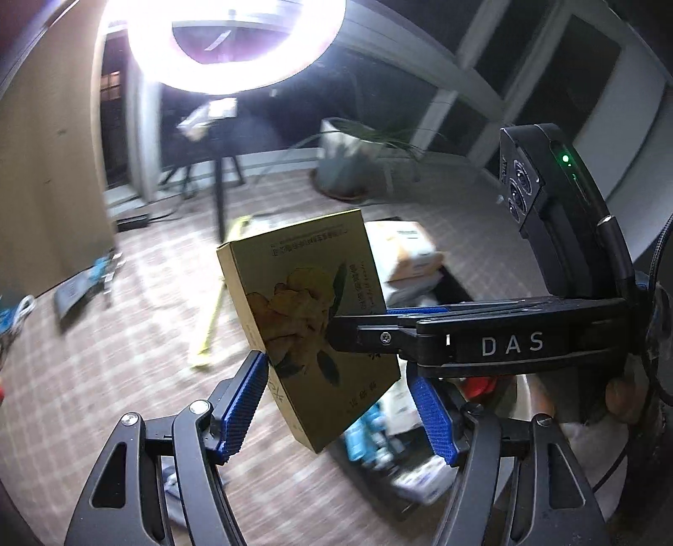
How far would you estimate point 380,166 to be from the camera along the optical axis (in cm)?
71.2

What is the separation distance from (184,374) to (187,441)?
8.98 inches

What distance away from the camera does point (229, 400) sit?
0.245 feet

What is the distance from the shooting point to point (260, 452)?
0.711 ft

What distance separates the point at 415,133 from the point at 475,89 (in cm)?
37.8

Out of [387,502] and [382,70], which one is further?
[382,70]

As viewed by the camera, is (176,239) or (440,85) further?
(440,85)

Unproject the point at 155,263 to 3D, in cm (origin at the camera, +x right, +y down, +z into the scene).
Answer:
(-25.3, -2.8, 30.1)

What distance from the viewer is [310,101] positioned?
47.1cm

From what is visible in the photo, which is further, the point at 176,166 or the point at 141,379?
the point at 176,166

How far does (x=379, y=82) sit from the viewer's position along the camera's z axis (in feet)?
1.729

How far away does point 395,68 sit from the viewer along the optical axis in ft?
1.658

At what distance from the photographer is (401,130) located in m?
0.746

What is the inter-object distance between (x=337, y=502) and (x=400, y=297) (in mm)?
276

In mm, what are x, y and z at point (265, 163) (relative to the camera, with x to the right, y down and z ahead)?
(-157, -268, 518)

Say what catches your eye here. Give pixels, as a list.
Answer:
- tiled floor (105, 360)

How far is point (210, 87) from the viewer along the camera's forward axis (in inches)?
8.53

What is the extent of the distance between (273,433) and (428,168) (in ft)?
3.161
